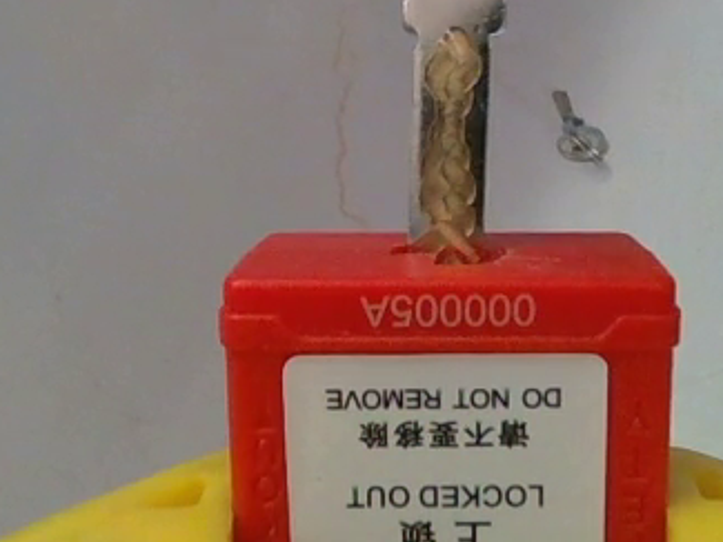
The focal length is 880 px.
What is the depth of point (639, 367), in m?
0.071
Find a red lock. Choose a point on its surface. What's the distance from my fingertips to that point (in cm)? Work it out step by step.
Where the fingertips would meet: pixel (454, 499), depth ≈ 9.4 cm
Red lock: pixel (450, 429), depth ≈ 7.1 cm
Ahead = object depth - fingertip depth = 7.1 - 9.4 = -2.3 cm
Right of the fingertips ≈ -0.1 cm
Down from the fingertips ≈ -1.4 cm
Distance = sqrt(ahead^2 + right^2 + down^2) = sqrt((-2.3)^2 + (-0.1)^2 + (-1.4)^2) = 2.7 cm
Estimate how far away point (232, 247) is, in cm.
27.7
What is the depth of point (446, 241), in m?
0.078
